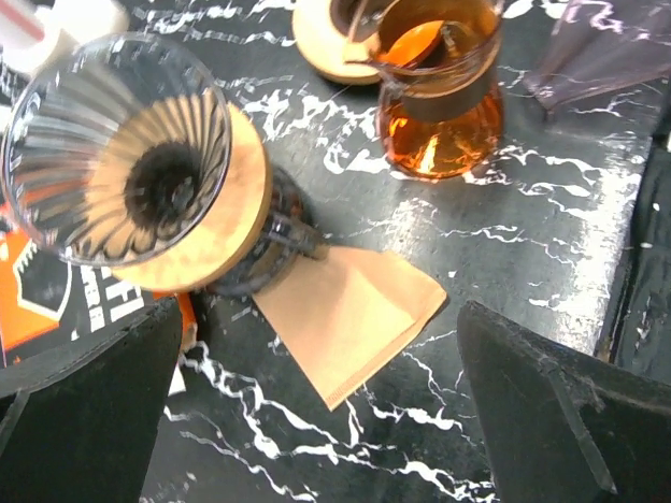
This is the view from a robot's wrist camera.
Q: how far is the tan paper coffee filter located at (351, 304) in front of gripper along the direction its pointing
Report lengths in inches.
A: 4.0 inches
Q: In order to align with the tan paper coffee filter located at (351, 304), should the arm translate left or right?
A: Right
